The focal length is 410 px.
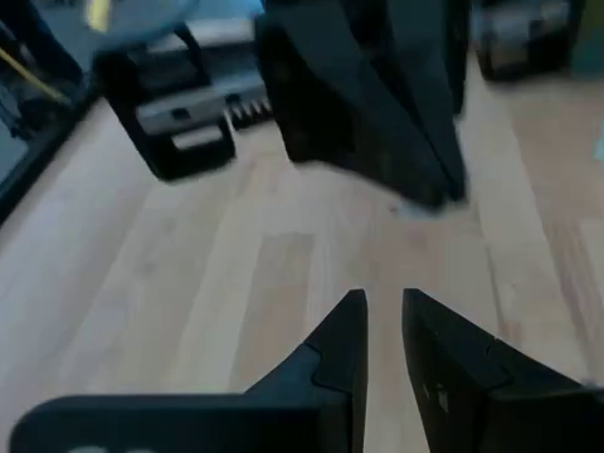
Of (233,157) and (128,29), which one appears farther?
(233,157)

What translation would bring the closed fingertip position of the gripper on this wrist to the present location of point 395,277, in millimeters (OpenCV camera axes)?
(51, 19, 197)

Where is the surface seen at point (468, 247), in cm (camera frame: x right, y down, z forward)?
(13.0, 1.6, 30.7)

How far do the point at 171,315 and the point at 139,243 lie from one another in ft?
0.314

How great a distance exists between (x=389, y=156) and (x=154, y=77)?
9.8 centimetres

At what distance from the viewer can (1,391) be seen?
0.322 metres

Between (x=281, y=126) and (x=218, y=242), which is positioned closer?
(x=281, y=126)

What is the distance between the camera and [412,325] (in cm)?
9.0

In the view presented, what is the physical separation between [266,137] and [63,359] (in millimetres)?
278

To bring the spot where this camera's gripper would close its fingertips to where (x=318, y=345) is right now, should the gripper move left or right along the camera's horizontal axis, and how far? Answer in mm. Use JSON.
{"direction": "left", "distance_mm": 18}

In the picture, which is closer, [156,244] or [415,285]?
[415,285]

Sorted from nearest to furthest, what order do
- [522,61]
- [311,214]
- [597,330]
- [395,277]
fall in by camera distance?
[522,61], [597,330], [395,277], [311,214]

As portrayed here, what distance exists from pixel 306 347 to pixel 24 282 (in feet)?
1.344

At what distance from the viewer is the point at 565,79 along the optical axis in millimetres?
410

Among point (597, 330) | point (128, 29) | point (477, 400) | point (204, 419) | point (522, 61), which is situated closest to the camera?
point (204, 419)

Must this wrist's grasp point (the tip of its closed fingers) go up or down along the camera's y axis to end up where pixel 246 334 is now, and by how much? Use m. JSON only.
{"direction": "down", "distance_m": 0.059}

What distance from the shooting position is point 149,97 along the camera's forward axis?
15.5cm

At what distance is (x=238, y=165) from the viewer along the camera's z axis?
0.437m

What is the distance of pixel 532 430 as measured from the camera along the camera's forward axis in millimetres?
44

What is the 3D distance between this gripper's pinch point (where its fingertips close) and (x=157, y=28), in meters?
0.120

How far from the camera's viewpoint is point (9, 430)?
0.300m

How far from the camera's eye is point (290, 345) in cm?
29.0

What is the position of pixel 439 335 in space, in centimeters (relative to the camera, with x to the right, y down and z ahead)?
(2.6, 2.1, 7.5)

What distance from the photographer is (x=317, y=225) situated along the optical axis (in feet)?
1.172

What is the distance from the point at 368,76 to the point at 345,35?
0.059 feet

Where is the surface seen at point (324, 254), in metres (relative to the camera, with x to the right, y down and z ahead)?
(0.019, 0.023, 0.335)

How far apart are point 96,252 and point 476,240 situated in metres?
0.341
